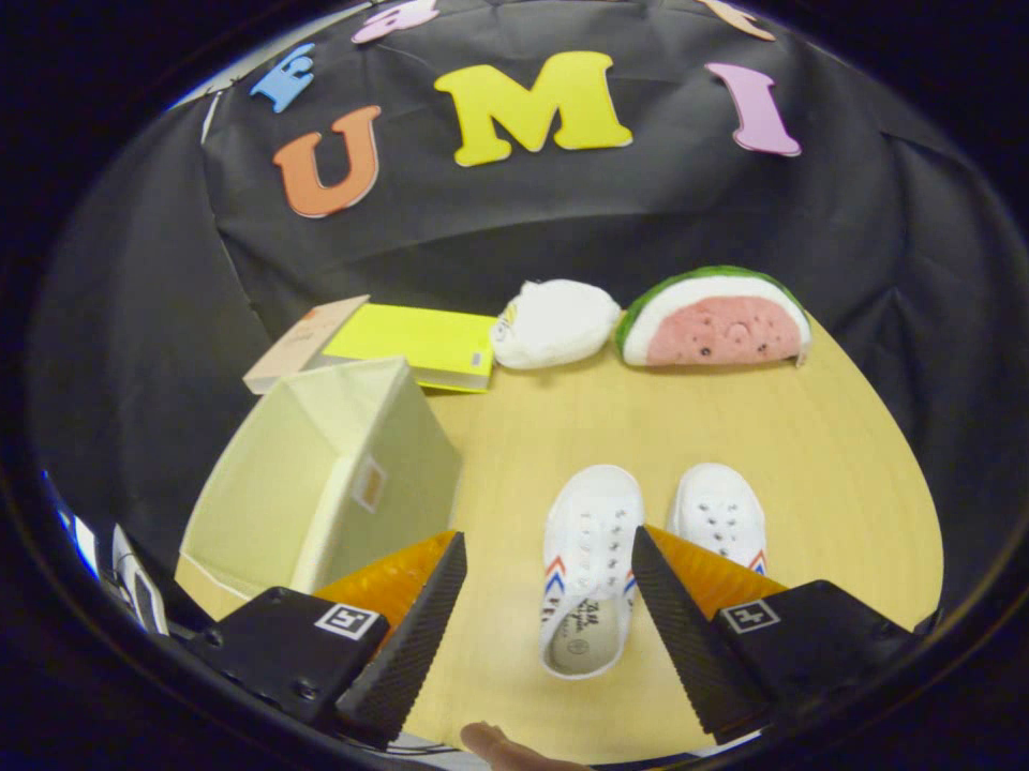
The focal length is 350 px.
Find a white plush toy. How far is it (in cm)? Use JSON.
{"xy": [554, 324], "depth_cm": 46.3}
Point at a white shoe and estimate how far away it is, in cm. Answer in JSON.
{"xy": [716, 517], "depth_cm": 24.8}
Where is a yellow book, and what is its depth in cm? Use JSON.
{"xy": [440, 338], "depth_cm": 52.3}
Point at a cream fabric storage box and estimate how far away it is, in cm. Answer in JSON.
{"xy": [330, 485], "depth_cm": 36.2}
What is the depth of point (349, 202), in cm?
55.3
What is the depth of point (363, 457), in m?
0.229
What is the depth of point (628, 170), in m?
0.502
